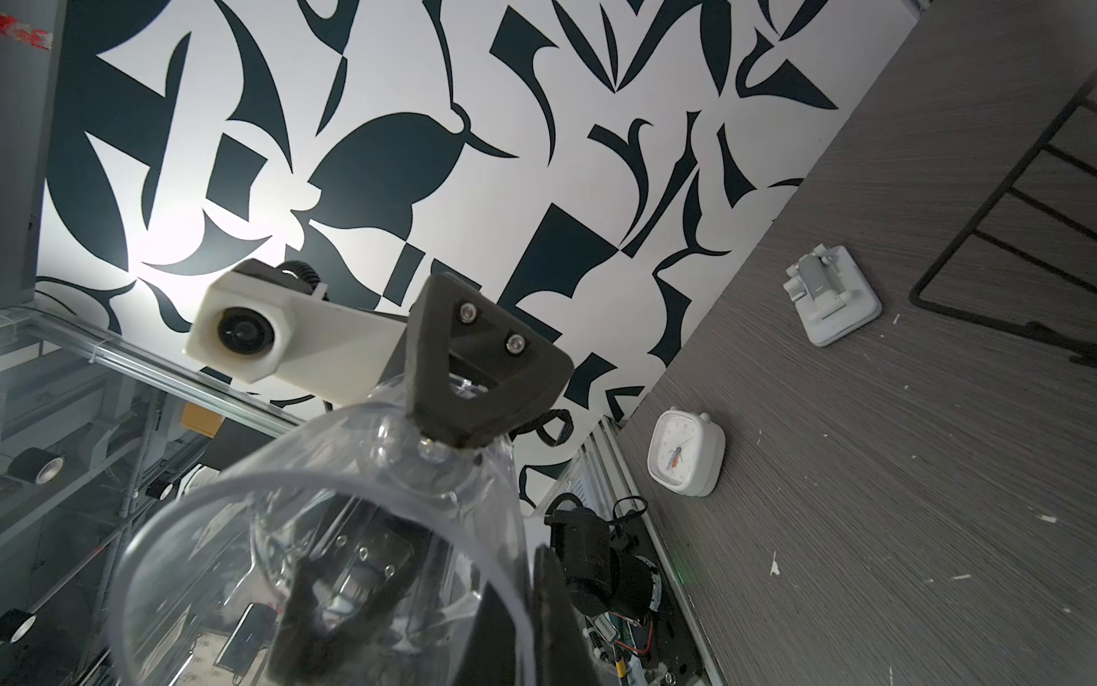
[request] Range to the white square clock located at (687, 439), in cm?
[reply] ~47.2 centimetres
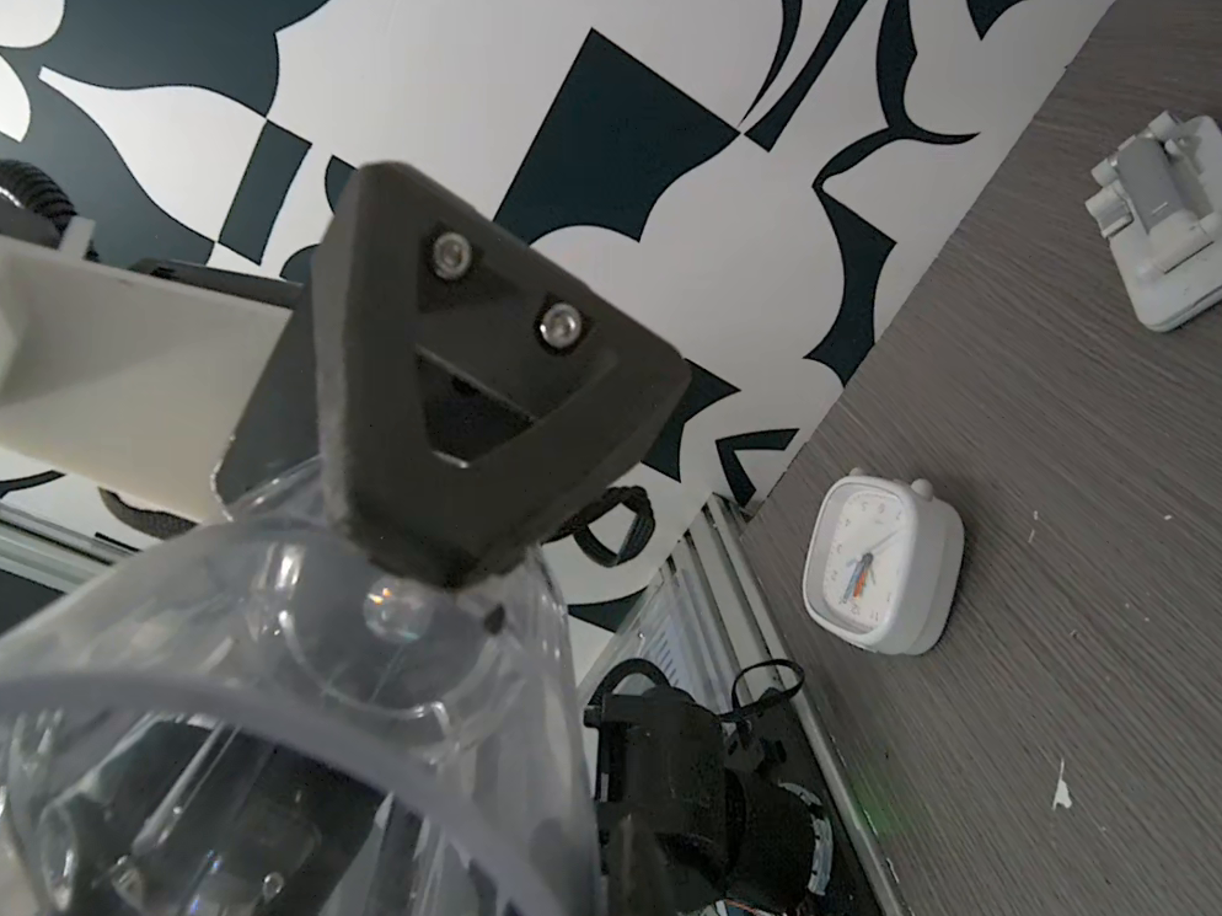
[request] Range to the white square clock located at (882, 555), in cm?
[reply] ~47.7 centimetres
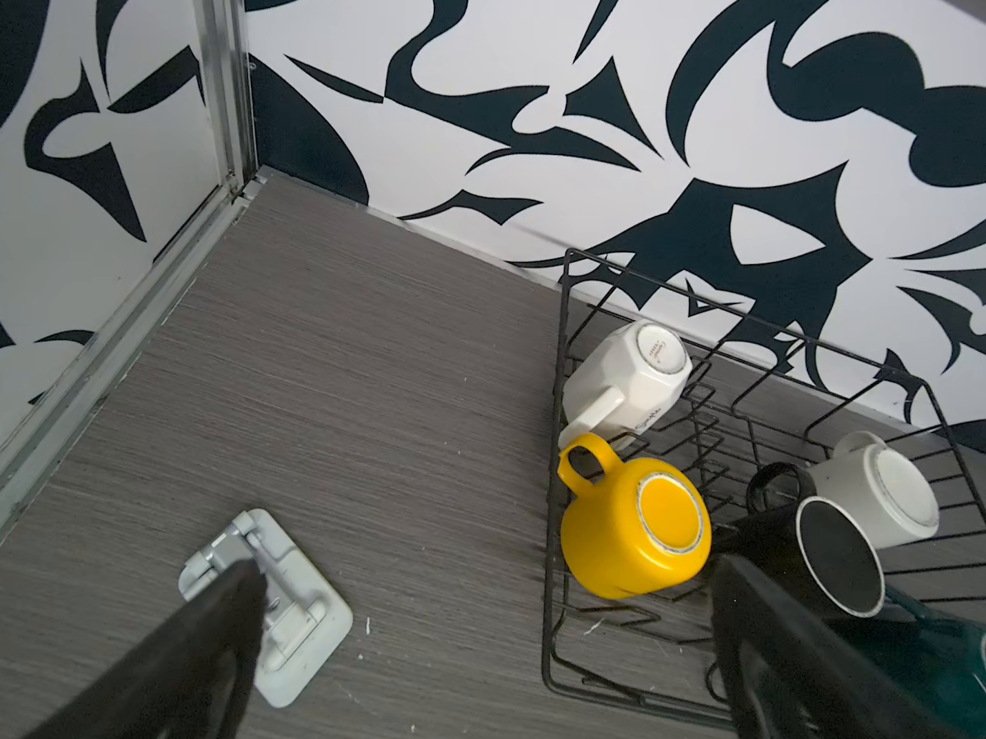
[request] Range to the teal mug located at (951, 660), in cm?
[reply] ~33.3 centimetres
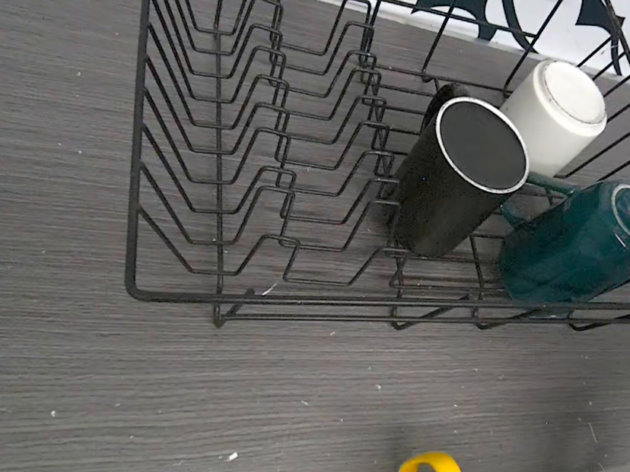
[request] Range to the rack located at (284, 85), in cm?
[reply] ~48.5 centimetres
